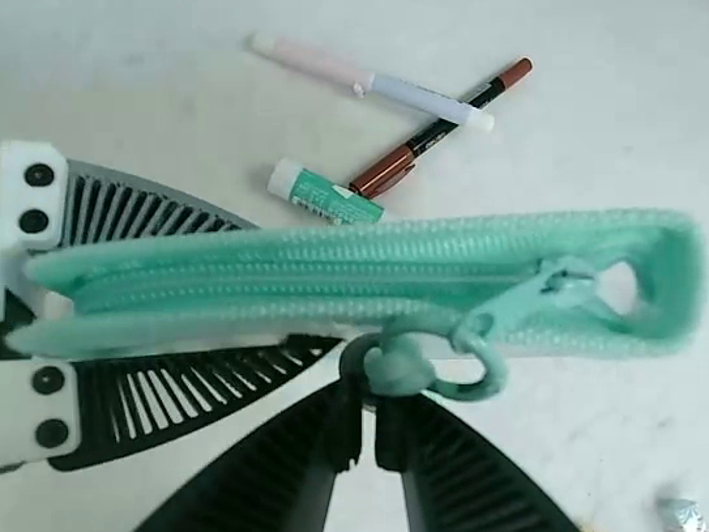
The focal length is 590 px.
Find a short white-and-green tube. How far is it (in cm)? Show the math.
Position in the image: (323, 195)
Edge pixels: (317, 214), (332, 183)
Span in pixels = sqrt((332 - 317)^2 + (214 - 183)^2) = 34 px
Physical span: about 1.8 cm
Depth = focal length * physical span / span in pixels = 590 * 1.8 / 34 = 31.2 cm
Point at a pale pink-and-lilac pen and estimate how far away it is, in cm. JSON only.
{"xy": [366, 83], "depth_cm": 32.8}
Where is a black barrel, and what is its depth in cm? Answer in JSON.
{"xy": [444, 130], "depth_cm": 33.7}
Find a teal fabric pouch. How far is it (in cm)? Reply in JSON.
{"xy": [347, 288], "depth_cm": 13.0}
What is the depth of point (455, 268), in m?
0.125
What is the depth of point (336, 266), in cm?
12.7
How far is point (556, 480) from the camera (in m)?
0.325
